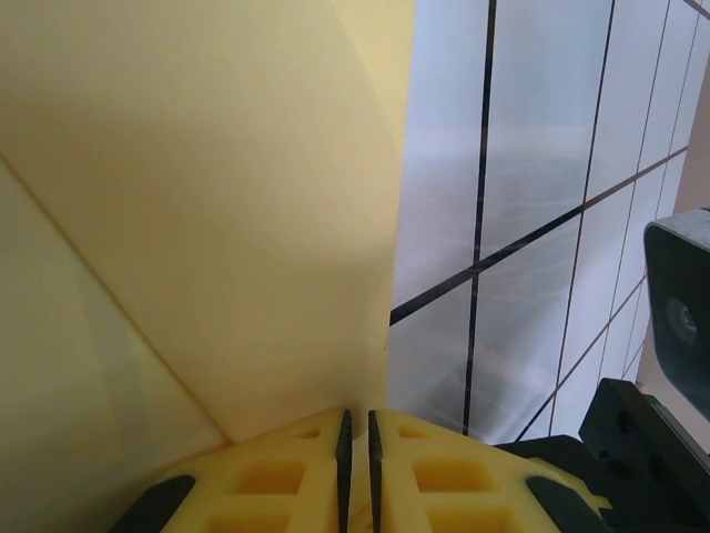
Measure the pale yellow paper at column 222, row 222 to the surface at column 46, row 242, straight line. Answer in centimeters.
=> 2.2 cm
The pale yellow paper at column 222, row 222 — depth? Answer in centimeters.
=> 6.5 cm or so.
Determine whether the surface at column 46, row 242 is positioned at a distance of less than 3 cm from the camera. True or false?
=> false
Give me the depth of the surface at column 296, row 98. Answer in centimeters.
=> Somewhere near 7.0 cm.
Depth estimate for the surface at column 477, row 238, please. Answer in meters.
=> 0.129 m or so.
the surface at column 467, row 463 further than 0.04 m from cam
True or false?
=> true
